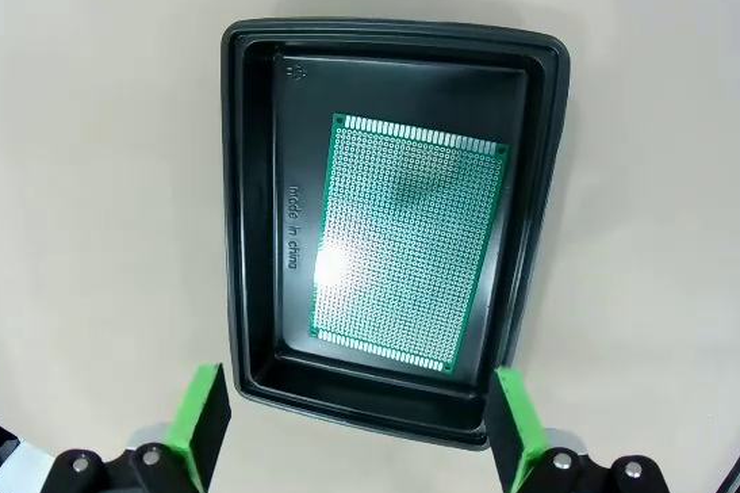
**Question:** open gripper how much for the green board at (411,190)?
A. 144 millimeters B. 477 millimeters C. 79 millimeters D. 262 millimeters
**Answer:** C.

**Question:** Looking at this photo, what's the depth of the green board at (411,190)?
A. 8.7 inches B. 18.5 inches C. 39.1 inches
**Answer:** A.

